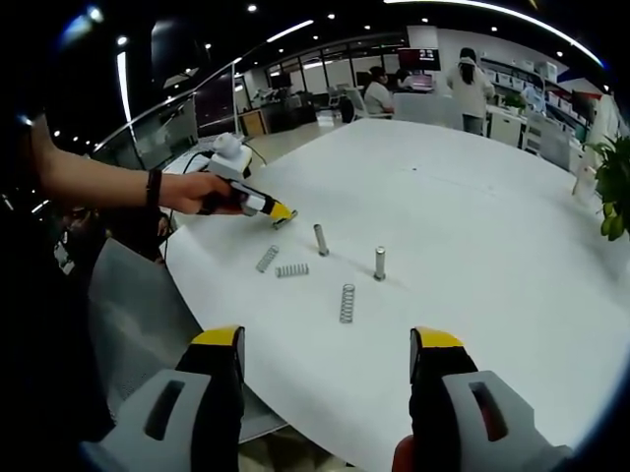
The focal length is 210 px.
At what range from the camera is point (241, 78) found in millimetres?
4235

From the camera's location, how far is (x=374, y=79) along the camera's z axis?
1.859 meters

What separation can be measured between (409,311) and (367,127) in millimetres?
933

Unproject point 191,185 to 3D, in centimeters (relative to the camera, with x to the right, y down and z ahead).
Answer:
(-21.3, -8.9, 28.2)

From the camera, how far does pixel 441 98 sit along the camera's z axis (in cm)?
91.5

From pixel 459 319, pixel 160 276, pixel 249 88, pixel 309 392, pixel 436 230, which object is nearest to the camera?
pixel 309 392

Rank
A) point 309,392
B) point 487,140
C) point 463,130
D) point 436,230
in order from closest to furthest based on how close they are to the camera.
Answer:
1. point 309,392
2. point 436,230
3. point 487,140
4. point 463,130

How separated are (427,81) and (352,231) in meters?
3.319

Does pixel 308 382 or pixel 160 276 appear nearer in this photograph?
pixel 308 382

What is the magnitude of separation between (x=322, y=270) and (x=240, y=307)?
0.139m

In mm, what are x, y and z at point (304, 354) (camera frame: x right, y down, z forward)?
(-22, 138, 225)

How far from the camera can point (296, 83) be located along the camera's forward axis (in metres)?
4.538

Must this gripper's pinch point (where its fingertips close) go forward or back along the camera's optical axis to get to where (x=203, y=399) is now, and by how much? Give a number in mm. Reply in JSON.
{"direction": "back", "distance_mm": 82}

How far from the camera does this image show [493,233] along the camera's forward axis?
0.295 metres

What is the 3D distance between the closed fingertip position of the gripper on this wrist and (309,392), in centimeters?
12.7

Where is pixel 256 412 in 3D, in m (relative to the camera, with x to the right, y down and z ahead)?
(-0.075, 0.196, 0.168)

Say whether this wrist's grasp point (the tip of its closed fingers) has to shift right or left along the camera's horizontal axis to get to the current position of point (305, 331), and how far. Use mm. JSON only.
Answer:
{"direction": "left", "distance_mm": 26}

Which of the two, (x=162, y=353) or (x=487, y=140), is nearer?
(x=162, y=353)

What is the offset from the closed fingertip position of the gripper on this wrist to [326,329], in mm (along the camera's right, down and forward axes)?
(0, 51, 119)

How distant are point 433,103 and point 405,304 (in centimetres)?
129.3

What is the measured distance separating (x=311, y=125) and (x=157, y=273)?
16.312 ft

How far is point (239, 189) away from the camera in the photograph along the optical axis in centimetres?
32.6

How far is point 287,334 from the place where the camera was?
0.812ft

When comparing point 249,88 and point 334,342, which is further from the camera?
point 249,88

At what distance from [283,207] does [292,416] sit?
0.325 metres

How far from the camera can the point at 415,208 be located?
0.383 m

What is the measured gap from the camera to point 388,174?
1.654 ft
